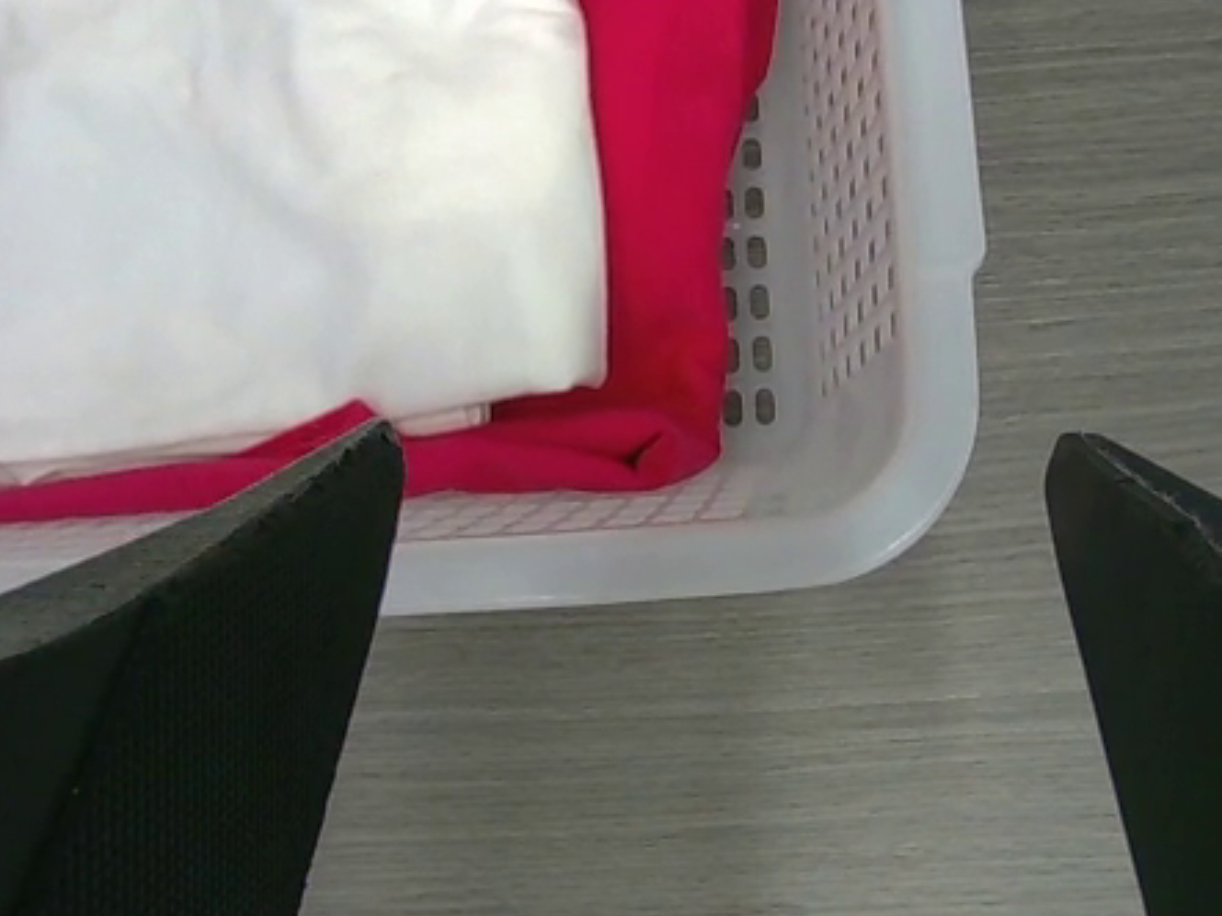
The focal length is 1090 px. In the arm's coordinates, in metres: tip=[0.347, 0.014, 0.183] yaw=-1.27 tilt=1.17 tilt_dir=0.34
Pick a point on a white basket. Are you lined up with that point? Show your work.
White basket: at (856, 211)
Where the gripper would land if lowered straight down: (769, 509)
Error right in the image ≈ 0.019 m
Error up in the image ≈ 0.074 m
Image right, in the arm's axes = (cos(yaw), sin(yaw)) = (cos(-1.27), sin(-1.27)) = (0.296, -0.955)
Image up, in the arm's axes = (-sin(yaw), cos(yaw)) = (0.955, 0.296)
Move = error right * image right + error up * image up = 0.019 * (0.296, -0.955) + 0.074 * (0.955, 0.296) = (0.076, 0.004) m
Goal = tip + move = (0.347, 0.014) + (0.076, 0.004) = (0.423, 0.018) m
Distance to move = sqrt(0.076^2 + 0.004^2) = 0.076 m
Lined up (within 0.02 m)? 0.076 >= 0.02, so no
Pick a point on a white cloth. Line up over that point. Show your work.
White cloth: at (244, 26)
Where the gripper would land if lowered straight down: (769, 509)
Error right in the image ≈ -0.142 m
Error up in the image ≈ 0.133 m
Image right, in the arm's axes = (cos(yaw), sin(yaw)) = (cos(-1.27), sin(-1.27)) = (0.296, -0.955)
Image up, in the arm's axes = (-sin(yaw), cos(yaw)) = (0.955, 0.296)
Move = error right * image right + error up * image up = -0.142 * (0.296, -0.955) + 0.133 * (0.955, 0.296) = (0.085, 0.175) m
Goal = tip + move = (0.347, 0.014) + (0.085, 0.175) = (0.432, 0.189) m
Distance to move = sqrt(0.085^2 + 0.175^2) = 0.195 m
Lined up before the move (within 0.02 m)? 0.195 >= 0.02, so no
